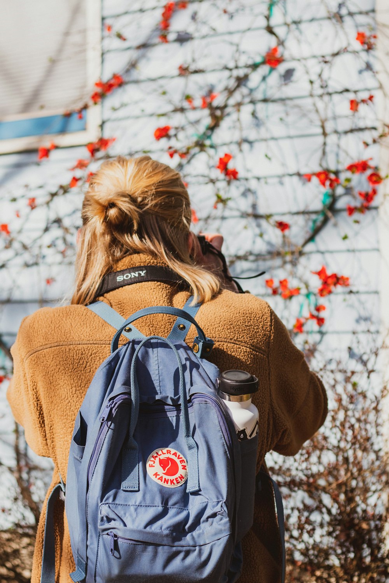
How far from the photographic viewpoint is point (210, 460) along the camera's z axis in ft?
3.47

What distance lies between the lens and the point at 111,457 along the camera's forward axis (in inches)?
41.4

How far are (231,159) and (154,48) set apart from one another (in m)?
0.93

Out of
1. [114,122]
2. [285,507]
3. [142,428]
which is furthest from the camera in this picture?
[114,122]

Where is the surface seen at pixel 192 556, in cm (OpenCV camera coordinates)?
(0, 55, 101)

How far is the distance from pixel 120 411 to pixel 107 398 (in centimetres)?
5

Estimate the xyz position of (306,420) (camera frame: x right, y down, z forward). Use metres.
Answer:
(0.33, 0.39, 1.46)

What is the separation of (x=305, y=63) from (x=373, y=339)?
1737mm

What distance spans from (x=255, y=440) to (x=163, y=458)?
0.22m

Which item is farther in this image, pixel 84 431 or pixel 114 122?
pixel 114 122

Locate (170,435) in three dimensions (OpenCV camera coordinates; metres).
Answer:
(-0.05, 0.32, 1.10)

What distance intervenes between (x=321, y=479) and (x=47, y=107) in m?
3.06

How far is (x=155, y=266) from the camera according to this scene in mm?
1346

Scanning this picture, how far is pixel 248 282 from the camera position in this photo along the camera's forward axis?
3158mm

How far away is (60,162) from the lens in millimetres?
3447

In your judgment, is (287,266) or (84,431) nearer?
(84,431)

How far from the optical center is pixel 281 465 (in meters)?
2.61

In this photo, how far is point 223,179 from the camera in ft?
10.4

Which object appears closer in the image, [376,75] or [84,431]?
[84,431]

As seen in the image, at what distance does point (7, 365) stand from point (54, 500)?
7.58 feet

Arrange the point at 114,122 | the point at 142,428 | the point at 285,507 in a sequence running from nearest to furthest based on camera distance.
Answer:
the point at 142,428, the point at 285,507, the point at 114,122

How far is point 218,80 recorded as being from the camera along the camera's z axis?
10.4ft

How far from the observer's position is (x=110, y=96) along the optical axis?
337cm
